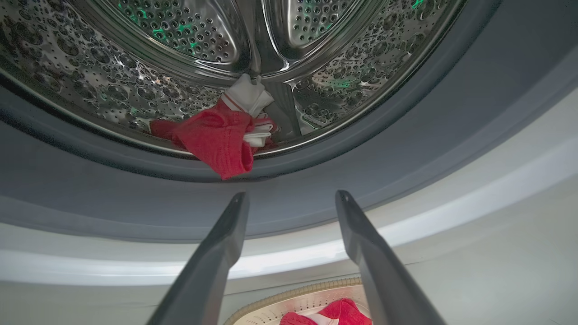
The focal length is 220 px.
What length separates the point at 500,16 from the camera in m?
0.094

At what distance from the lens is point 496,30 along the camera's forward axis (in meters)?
0.096

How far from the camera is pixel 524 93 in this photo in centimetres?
8.8

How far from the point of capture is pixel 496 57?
0.320 feet

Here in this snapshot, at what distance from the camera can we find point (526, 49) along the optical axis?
86 millimetres

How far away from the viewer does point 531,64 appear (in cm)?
8.5

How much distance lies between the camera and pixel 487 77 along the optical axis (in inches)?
4.02
